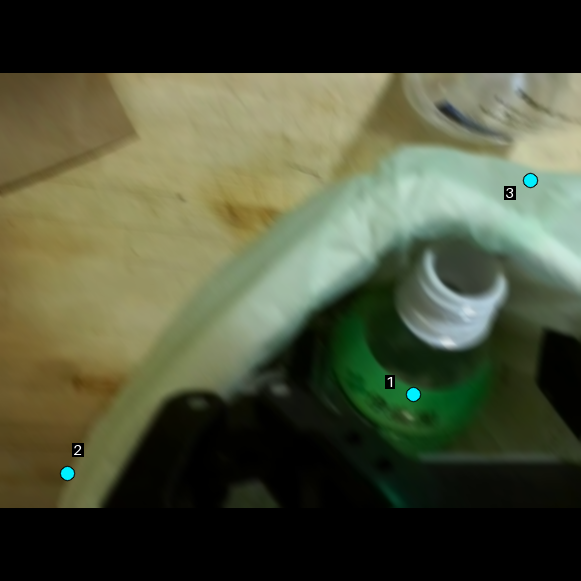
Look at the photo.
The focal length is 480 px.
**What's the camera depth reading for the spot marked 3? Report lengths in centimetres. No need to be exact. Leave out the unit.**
14

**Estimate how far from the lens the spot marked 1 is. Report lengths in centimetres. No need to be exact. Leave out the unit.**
15

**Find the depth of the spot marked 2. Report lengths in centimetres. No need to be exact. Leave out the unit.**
35

